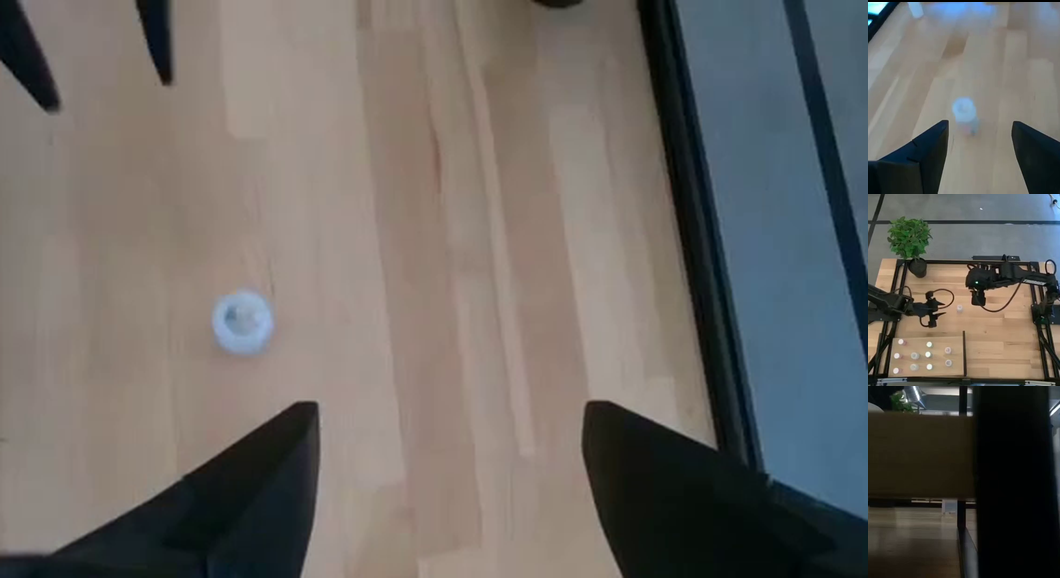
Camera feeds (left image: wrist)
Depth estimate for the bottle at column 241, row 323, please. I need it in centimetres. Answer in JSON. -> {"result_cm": 37.9}
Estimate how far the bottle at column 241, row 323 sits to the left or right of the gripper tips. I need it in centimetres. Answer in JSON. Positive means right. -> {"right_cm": -10.5}
